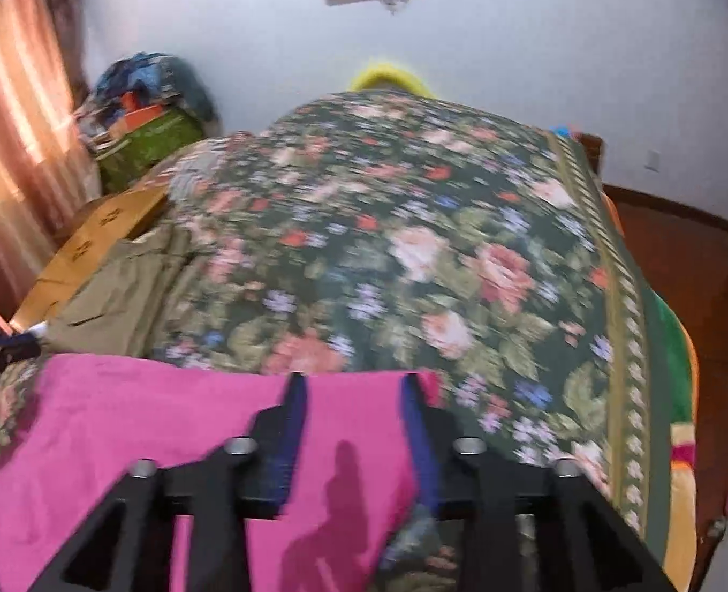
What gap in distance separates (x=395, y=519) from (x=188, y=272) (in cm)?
32.2

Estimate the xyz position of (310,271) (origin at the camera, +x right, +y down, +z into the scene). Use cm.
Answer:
(-4.3, -2.0, 26.1)

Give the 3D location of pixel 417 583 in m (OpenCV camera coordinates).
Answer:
(0.030, 0.152, 0.124)

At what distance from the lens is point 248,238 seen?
1.034 ft

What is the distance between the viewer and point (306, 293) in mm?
253

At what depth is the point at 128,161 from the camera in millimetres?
1173

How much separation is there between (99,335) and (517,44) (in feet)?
4.839

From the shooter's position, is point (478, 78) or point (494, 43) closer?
point (494, 43)

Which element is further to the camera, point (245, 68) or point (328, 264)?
point (245, 68)

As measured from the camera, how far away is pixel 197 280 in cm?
31.9

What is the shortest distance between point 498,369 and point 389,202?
173 mm

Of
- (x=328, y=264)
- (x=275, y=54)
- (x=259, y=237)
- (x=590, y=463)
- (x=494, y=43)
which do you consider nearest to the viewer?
(x=590, y=463)

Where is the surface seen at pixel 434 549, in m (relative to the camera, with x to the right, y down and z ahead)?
(0.040, 0.138, 0.138)

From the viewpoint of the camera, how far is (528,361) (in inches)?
8.29

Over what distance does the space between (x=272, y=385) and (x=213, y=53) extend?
1.685 m

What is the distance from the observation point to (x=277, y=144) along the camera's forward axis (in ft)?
1.783

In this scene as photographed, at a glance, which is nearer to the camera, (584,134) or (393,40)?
(584,134)

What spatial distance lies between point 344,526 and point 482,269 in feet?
0.664

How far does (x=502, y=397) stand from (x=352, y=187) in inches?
10.14

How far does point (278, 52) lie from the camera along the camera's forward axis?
44.55 inches

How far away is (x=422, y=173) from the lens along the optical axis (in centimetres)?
36.4

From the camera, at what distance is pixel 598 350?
0.662 ft

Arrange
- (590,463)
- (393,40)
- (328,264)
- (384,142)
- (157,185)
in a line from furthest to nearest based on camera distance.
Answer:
(393,40) > (157,185) > (384,142) > (328,264) > (590,463)
